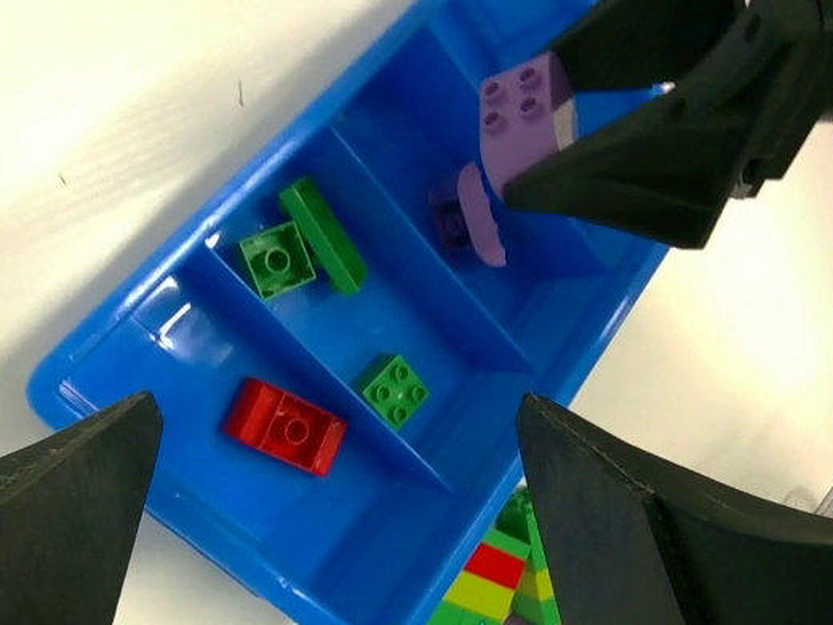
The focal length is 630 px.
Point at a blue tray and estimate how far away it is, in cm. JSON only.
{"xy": [355, 550], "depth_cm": 33.8}
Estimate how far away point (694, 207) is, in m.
0.241
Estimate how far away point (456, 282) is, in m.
0.325
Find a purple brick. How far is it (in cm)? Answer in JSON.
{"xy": [526, 106], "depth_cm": 26.4}
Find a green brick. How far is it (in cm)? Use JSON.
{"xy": [278, 259], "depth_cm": 32.9}
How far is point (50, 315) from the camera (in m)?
0.290
